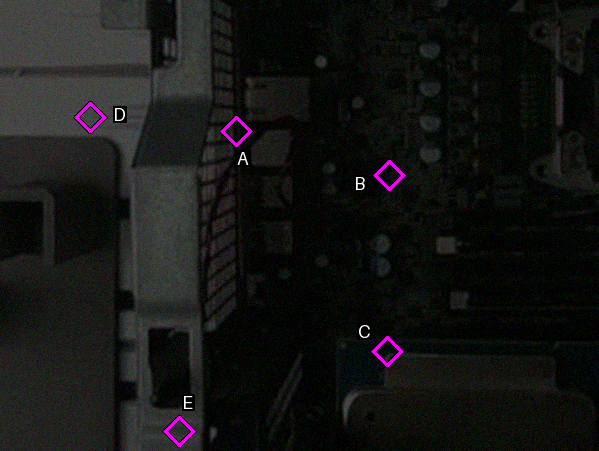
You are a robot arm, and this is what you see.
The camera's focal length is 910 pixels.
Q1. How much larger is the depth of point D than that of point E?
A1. Point D sits deeper in the scene than point E, by 17.0 cm.

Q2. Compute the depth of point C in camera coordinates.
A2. Point C is at a depth of 15.7 cm.

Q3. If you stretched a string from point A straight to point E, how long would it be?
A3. Point E lies at a distance from point A of about 12.5 cm.

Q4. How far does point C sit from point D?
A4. The straight-line distance between point D and point C is 27.5 cm.

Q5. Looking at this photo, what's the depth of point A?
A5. Point A has a depth from the camera of 32.5 cm.

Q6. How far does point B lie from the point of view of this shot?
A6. Relative to the camera, point B sits at a depth of 36.7 cm.

